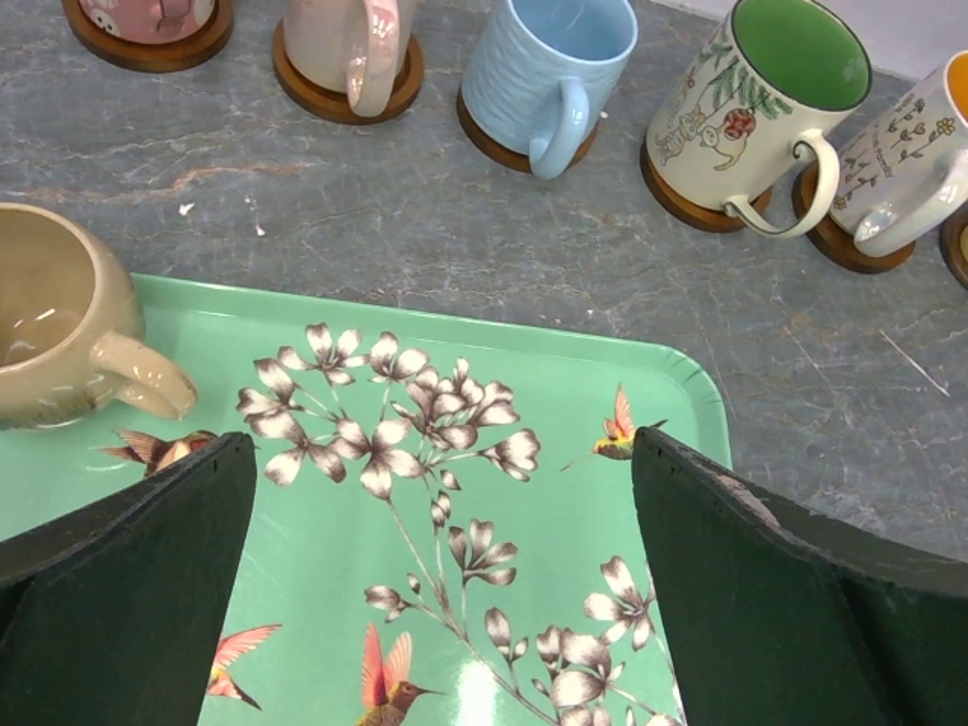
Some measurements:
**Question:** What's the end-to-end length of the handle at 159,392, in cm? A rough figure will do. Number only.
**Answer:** 5

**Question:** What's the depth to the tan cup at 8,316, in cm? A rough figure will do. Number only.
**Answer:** 34

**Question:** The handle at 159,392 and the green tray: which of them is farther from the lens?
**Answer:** green tray

